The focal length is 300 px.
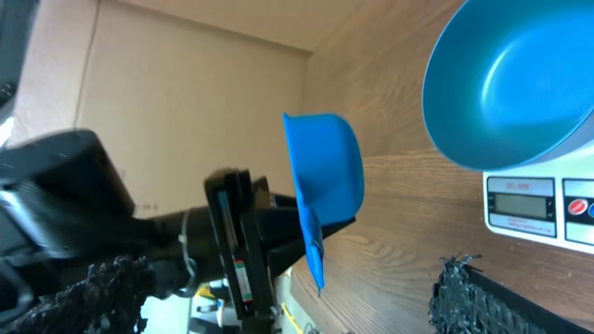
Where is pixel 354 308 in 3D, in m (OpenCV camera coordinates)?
(0.121, 0.291, 0.609)

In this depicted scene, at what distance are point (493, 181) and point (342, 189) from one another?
23.3 centimetres

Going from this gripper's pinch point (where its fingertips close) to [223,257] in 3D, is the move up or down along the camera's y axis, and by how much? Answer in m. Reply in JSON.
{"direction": "down", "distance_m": 0.026}

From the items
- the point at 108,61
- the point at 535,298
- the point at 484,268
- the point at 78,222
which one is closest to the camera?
the point at 78,222

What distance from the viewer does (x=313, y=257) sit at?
0.428ft

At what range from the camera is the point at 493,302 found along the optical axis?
0.228ft

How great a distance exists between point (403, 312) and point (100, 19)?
3.181ft

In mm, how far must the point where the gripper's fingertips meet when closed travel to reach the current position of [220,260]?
125

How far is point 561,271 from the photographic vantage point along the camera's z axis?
27.9 centimetres

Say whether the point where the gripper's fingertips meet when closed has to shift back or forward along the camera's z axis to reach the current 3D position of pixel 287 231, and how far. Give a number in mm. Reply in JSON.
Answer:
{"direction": "forward", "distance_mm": 115}

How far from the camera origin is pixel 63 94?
29.62 inches

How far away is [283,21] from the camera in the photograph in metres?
0.829

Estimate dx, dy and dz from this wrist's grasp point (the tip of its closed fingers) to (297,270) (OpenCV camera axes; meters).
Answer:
(0.010, 0.292, 0.841)

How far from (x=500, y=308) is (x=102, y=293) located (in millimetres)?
93

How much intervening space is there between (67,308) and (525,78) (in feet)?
1.224

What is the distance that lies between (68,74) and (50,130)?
0.147 m

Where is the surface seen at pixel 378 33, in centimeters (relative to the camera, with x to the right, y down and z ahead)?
(17.5, -27.4, 62.5)

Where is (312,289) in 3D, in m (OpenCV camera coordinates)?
(0.048, 0.334, 0.811)

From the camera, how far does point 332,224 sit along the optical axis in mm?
213

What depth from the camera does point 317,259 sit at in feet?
0.423

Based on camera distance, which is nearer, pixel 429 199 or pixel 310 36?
pixel 429 199

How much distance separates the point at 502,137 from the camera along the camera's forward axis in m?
0.302

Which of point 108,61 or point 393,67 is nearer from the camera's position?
point 393,67

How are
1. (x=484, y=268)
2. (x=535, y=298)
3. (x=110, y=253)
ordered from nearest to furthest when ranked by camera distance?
(x=110, y=253) → (x=535, y=298) → (x=484, y=268)

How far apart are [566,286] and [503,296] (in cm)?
30.0

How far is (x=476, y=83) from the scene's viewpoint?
1.075ft

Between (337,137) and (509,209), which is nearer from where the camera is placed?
(337,137)
